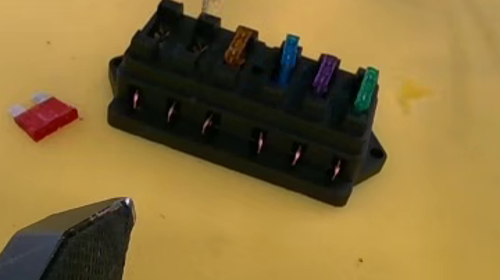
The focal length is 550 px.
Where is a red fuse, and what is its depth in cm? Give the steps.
Position in the image: (47, 115)
Edge pixels: (19, 126), (63, 103)
Apparent size = sqrt((63 - 19)^2 + (126 - 103)^2) = 50 px
Real size ≈ 1.8 cm
Depth = focal length * real size / apparent size = 550 * 1.8 / 50 = 19.8 cm
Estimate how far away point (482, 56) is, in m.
0.29
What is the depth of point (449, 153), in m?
0.23
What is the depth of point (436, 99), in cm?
25.7
